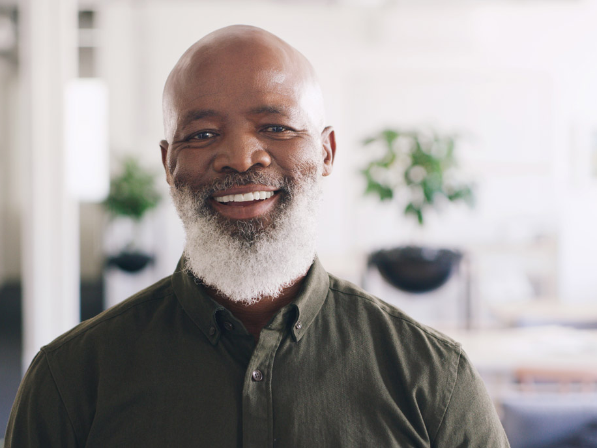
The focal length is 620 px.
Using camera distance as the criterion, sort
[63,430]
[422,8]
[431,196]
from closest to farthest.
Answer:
1. [63,430]
2. [431,196]
3. [422,8]

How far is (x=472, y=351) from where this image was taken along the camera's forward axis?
115 inches

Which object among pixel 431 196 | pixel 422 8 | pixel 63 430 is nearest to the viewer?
pixel 63 430

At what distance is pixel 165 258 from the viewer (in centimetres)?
599

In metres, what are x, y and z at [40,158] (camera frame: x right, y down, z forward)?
(-1.10, -0.28, 2.64)

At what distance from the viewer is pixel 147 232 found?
19.7ft

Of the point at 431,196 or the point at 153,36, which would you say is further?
the point at 153,36

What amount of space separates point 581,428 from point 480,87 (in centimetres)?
425

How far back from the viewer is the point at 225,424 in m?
0.88

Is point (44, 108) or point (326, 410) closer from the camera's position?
point (326, 410)

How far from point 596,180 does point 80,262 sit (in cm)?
663

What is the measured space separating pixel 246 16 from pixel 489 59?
2367 millimetres

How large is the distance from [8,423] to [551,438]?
1.98 m

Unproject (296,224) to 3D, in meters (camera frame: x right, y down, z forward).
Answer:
(0.00, 0.00, 1.00)

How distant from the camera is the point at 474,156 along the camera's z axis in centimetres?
595

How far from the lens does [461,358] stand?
977 mm

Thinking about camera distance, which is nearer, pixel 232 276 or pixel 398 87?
pixel 232 276

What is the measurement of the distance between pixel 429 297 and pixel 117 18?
3.95m

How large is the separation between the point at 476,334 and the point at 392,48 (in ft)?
11.5

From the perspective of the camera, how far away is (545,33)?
596 cm

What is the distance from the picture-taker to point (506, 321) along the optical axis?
386 cm

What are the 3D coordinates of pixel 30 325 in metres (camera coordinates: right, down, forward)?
(-1.16, 0.44, 2.67)

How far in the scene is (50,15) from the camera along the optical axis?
2684mm
